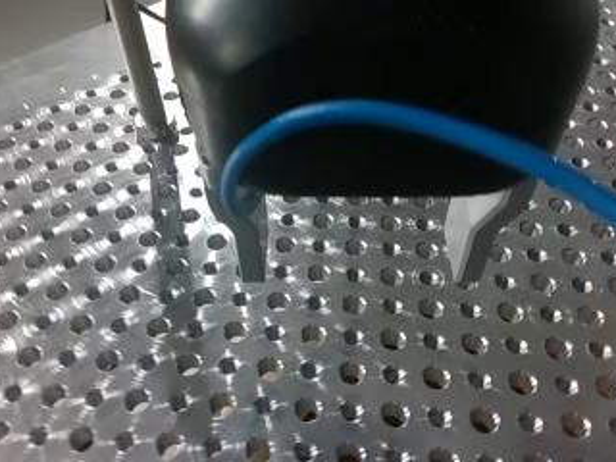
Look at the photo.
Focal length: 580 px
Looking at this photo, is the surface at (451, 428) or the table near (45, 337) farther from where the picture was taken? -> the table near (45, 337)
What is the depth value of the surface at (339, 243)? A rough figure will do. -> 24 cm
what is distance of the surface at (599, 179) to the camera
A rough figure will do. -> 26 cm
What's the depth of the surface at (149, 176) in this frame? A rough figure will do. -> 27 cm
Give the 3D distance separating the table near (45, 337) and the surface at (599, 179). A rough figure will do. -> 24 cm
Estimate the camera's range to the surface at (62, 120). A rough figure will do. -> 30 cm
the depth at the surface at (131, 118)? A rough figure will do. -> 30 cm
